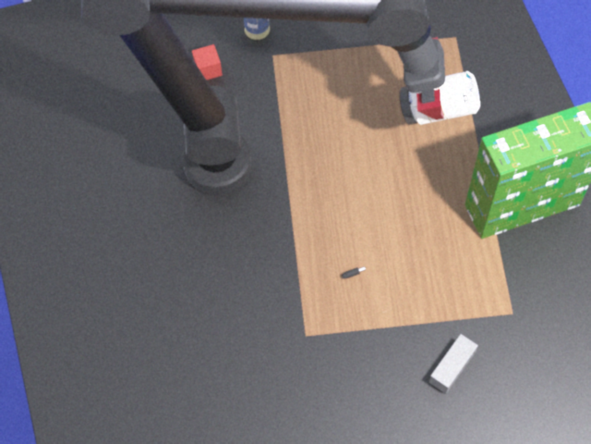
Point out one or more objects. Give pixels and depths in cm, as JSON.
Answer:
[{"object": "block", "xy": [453, 363], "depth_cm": 160.3}, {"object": "box", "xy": [531, 171], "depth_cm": 156.2}]

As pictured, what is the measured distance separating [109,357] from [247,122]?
446 mm

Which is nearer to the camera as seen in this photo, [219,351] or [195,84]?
[195,84]

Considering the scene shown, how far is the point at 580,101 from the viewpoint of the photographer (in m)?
2.704

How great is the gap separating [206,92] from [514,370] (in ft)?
1.966

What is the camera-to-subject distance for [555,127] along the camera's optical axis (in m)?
1.567

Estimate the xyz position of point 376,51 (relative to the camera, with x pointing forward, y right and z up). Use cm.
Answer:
(187.9, 13.6, 28.6)

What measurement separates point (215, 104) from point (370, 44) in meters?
0.390

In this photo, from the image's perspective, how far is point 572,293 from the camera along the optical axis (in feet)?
5.511

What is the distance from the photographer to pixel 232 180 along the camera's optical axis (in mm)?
1738

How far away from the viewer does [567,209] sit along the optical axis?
1.740 meters

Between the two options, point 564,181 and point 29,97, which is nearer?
point 564,181

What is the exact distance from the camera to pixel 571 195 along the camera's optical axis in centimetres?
169.4

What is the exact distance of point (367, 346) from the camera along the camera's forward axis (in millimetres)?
1649

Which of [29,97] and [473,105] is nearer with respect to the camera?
[473,105]

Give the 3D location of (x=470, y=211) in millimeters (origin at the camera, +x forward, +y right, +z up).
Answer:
(1729, 270, 16)

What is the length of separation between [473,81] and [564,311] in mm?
367

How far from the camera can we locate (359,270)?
1694 millimetres
